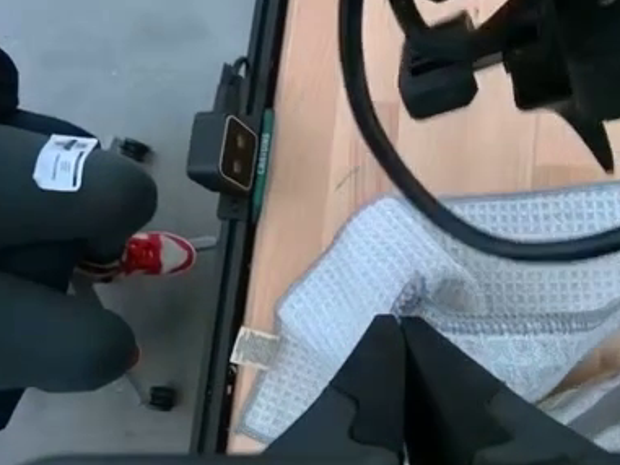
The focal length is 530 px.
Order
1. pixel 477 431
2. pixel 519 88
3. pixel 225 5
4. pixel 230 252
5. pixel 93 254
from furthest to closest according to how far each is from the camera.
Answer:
pixel 225 5
pixel 93 254
pixel 230 252
pixel 519 88
pixel 477 431

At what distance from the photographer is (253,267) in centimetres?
38.9

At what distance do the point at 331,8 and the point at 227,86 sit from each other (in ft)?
0.354

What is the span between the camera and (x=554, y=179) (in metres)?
0.335

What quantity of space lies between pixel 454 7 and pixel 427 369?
363 millimetres

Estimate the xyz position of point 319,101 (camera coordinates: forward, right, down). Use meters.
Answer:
(0.398, 0.008, -0.097)

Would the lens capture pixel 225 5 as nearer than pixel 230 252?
No

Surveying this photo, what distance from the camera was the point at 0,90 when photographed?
926mm

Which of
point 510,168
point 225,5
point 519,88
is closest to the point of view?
point 519,88

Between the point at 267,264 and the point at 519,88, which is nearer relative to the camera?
the point at 519,88

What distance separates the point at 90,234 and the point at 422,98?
0.744 meters

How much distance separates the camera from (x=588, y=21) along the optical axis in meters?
0.154

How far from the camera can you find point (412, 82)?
0.226m

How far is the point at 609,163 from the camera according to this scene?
0.262 metres

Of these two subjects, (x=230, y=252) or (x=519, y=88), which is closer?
(x=519, y=88)

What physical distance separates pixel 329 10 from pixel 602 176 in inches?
9.20

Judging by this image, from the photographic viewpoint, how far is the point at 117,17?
1.539 meters

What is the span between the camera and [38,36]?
1604 mm

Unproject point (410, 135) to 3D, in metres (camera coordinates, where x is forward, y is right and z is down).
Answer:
(0.370, 0.071, -0.068)

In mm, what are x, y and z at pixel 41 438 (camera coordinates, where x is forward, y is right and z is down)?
(1302, -635, 491)

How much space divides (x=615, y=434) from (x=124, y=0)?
1.626m

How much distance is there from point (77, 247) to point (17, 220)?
4.43 inches

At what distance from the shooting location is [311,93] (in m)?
0.401
